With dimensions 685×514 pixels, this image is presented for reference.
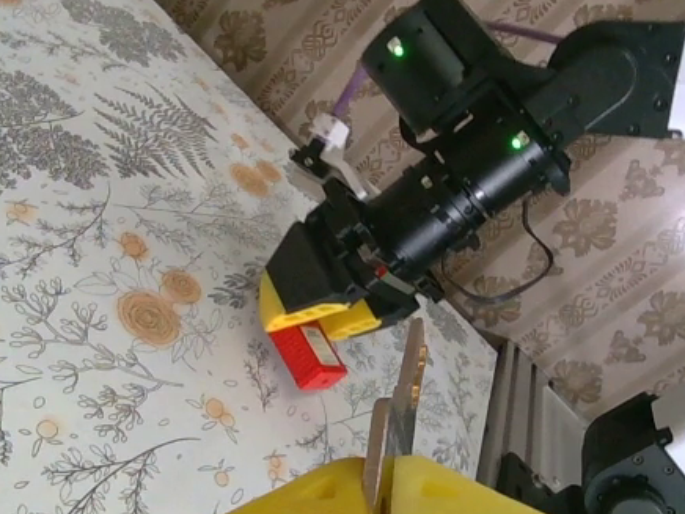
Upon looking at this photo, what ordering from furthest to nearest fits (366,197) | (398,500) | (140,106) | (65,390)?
(140,106)
(366,197)
(65,390)
(398,500)

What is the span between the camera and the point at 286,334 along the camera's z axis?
1.295ft

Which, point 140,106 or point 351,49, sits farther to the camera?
point 351,49

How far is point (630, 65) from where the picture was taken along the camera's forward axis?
11.94 inches

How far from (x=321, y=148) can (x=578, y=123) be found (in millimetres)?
169

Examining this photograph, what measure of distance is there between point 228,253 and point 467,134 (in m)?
0.199

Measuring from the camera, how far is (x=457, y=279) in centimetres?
72.0

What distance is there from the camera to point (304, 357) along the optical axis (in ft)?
1.280

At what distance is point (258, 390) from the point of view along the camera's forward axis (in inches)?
15.02

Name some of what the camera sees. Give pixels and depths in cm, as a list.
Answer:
- key (406,390): 10.2 cm

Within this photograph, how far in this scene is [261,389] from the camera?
0.385m

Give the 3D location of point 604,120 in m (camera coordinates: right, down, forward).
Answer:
(0.138, -0.072, 0.317)

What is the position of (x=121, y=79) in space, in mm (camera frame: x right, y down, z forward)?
(-182, -147, 517)

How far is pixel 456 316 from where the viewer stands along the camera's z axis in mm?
663

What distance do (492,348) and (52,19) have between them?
54.3 cm

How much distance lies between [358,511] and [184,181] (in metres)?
0.434

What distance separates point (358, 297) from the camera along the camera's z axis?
0.369 meters

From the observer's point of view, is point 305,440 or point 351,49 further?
point 351,49
